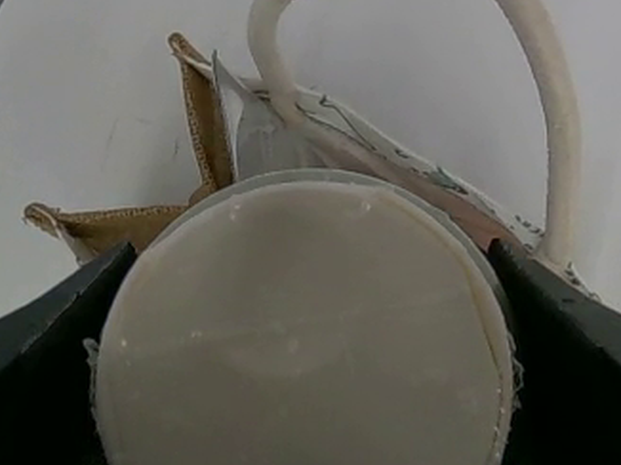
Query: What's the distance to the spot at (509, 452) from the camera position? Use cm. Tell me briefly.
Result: Relative to the camera, the spot at (509, 452) sits at a depth of 10.4 cm.
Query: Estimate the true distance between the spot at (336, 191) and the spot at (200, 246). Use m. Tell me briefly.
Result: The distance from the spot at (336, 191) to the spot at (200, 246) is 0.022 m.
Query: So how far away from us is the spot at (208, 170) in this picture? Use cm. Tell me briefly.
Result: Along the camera's viewing axis, the spot at (208, 170) is 27.5 cm out.
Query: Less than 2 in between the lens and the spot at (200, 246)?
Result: No.
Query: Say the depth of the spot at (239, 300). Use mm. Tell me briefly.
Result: The distance between the lens and the spot at (239, 300) is 111 mm.
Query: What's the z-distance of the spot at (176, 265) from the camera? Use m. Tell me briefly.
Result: Along the camera's viewing axis, the spot at (176, 265) is 0.113 m out.
